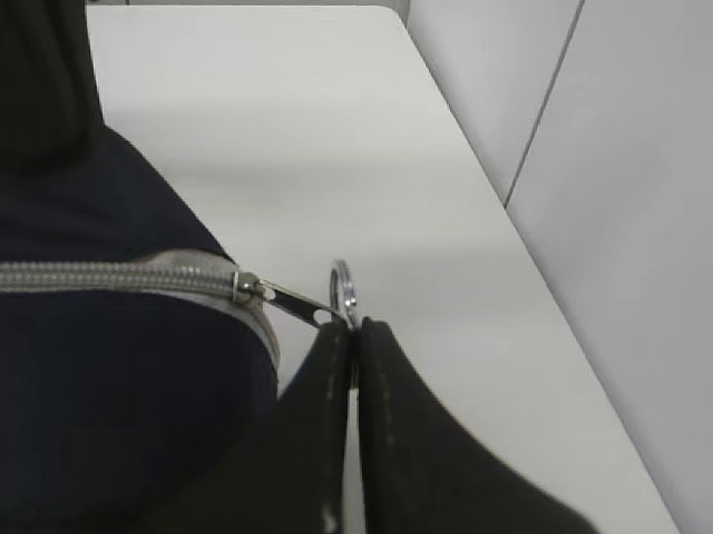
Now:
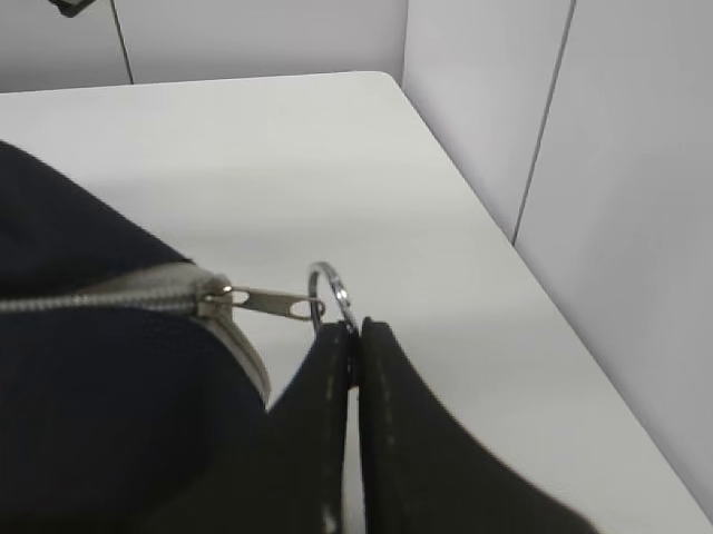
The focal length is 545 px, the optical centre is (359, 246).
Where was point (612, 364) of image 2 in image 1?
[585, 327]
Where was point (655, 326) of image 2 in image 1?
[630, 297]
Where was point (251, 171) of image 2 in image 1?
[249, 108]
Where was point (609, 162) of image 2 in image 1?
[608, 137]
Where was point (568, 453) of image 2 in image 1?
[537, 406]
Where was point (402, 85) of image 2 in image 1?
[407, 23]
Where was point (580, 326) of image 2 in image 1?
[560, 288]
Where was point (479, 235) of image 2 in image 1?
[472, 192]
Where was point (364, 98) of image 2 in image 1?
[367, 35]
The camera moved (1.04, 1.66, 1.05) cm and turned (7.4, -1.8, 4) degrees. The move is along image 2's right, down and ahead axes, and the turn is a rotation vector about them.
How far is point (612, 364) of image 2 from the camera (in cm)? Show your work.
In image 1: (585, 327)
Lens distortion: small
Without the rotation = (585, 327) rotated by (-7.4, 1.8, -4) degrees = (620, 385)
Shift in y = 385 − 364 = 21 px
Pixels from centre = 385 − 246 = 139 px
Depth = (focal length × move down − pixels from centre × move ahead) ÷ shift = (545 × 1.66 − 139 × 1.05) ÷ 21 = (904.7 − 145.95) ÷ 21 = 758.75 ÷ 21 = 36.1 cm
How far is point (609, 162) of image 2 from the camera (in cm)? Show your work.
In image 1: (608, 137)
Lens distortion: small
Without the rotation = (608, 137) rotated by (-7.4, 1.8, -4) degrees = (618, 190)
Shift in y = 190 − 162 = 28 px
Pixels from centre = 190 − 246 = -56 px
Depth = (focal length × move down − pixels from centre × move ahead) ÷ shift = (545 × 1.66 − (-56) × 1.05) ÷ 28 = (904.7 − (-58.8)) ÷ 28 = 963.5 ÷ 28 = 34.4 cm
